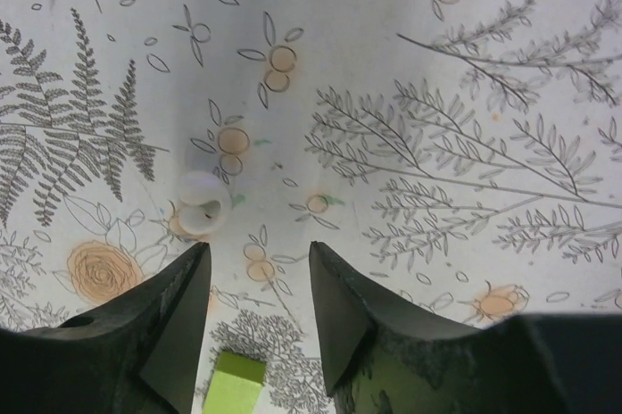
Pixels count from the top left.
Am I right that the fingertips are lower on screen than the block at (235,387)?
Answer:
No.
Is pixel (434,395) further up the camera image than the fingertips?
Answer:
No.
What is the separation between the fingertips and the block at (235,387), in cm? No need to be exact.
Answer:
~8 cm.
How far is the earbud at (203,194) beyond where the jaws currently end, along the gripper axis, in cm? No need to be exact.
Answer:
~3 cm.
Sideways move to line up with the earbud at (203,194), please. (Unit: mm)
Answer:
24 mm left.
